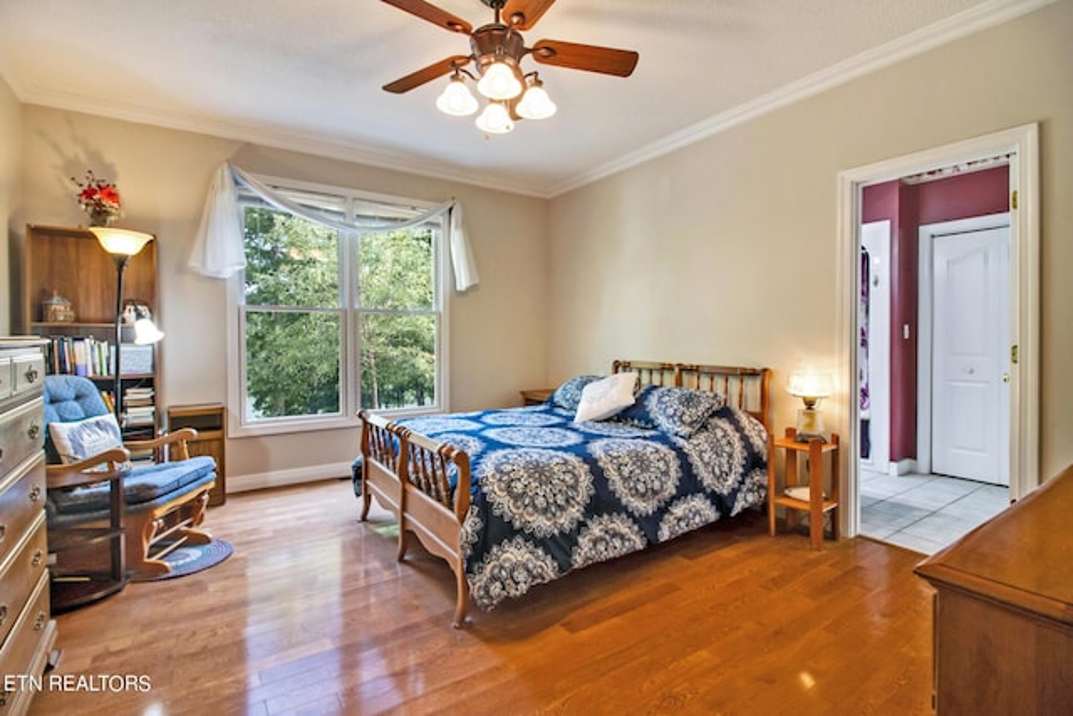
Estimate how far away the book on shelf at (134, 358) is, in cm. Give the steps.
Edge pixels: (109, 360), (154, 360)
Physical size ≈ 31.3 cm
Size in pixels = 154 − 109 = 45 px
Focal length ≈ 520 px
Distance = focal length × physical size / size in pixels = 520 × 31.3 / 45 = 361.7 cm
